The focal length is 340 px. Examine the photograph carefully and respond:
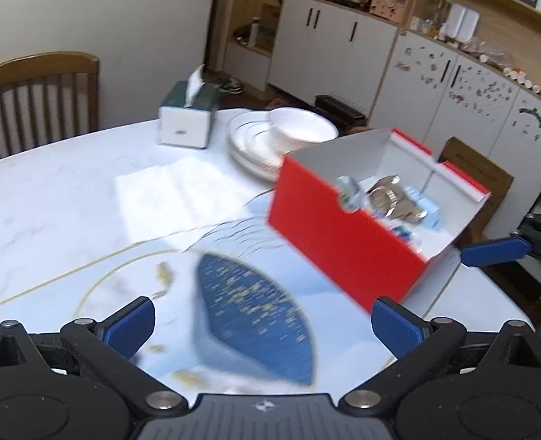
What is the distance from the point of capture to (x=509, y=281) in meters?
1.655

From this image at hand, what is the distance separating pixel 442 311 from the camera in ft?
1.315

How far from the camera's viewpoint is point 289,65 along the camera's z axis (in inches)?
97.39

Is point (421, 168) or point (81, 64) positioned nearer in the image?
point (421, 168)

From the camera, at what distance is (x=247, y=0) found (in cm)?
264.2

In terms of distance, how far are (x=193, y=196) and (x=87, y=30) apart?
0.902m

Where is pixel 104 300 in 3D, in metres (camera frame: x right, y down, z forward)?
(-0.173, 0.084, 0.317)

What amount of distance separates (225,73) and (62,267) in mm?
3043

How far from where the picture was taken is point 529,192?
150.1cm

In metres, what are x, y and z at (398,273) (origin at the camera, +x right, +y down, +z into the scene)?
(0.130, 0.054, 0.326)

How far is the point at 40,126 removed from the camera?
96.9cm

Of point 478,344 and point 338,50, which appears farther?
point 338,50

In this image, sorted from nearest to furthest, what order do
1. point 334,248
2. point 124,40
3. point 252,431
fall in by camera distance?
point 252,431
point 334,248
point 124,40

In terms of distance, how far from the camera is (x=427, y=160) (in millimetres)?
531

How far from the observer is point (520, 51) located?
4.739ft

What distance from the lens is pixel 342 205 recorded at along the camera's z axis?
0.359 metres

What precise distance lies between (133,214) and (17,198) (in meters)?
0.188

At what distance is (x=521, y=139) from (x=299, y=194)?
1.759 meters

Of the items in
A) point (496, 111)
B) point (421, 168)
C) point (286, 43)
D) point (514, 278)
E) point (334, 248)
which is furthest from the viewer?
point (286, 43)

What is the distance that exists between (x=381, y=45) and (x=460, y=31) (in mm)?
557

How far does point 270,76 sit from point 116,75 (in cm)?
180.0

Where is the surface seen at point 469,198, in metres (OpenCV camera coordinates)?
(0.328, -0.035, 0.491)
